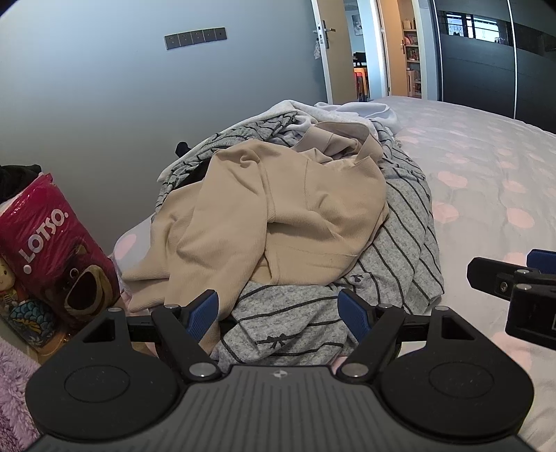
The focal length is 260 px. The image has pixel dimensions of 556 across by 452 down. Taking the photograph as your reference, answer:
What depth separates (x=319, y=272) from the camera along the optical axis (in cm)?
27.0

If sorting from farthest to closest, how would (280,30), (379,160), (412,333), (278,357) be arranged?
1. (280,30)
2. (379,160)
3. (278,357)
4. (412,333)

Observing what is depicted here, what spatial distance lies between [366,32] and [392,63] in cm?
50.8

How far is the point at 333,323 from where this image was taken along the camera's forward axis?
0.747 feet

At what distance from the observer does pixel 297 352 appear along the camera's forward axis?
8.05 inches

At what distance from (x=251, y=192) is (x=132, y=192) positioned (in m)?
0.988

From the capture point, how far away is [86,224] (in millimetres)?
917

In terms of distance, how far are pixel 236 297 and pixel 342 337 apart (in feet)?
0.346

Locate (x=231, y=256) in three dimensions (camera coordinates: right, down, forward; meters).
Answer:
(-0.048, 0.022, 0.257)

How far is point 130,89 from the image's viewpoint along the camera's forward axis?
2.799 ft

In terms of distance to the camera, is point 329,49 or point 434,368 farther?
point 329,49

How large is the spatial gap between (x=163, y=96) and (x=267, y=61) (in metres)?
0.674

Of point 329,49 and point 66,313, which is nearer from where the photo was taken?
point 66,313

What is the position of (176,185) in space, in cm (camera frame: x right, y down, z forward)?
(-16.4, -7.6, 38.8)

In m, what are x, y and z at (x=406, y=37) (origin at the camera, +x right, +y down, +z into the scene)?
(1.698, -2.619, 2.441)

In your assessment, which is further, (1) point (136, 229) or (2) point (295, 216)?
(1) point (136, 229)

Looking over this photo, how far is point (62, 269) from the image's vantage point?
67.9 centimetres

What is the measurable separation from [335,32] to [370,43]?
1281 millimetres

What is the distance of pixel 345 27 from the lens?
1630 millimetres

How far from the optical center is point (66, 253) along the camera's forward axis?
696 millimetres

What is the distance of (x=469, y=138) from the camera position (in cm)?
67.6

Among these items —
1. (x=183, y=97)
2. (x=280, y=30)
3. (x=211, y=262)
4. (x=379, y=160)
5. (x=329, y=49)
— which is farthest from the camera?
(x=329, y=49)

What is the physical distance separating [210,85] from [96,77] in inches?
22.75
